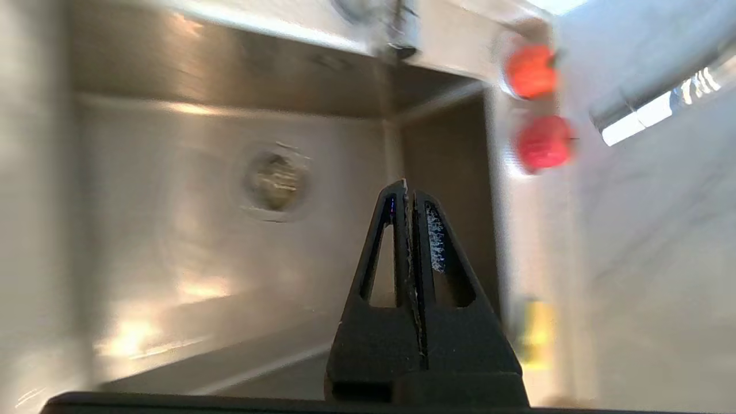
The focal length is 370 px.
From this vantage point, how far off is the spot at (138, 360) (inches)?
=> about 17.0 inches
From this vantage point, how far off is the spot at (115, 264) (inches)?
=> about 16.6 inches
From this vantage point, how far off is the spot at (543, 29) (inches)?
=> about 23.0 inches
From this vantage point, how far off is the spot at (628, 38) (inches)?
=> about 20.4 inches
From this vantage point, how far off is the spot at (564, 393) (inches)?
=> about 23.9 inches
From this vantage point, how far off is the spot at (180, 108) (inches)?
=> about 19.1 inches
